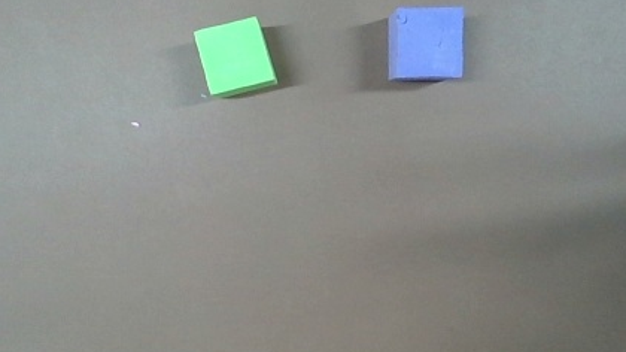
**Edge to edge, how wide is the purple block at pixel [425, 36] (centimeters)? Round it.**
6 centimetres.

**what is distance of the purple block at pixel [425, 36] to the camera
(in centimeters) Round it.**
52 centimetres.

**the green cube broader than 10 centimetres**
No.

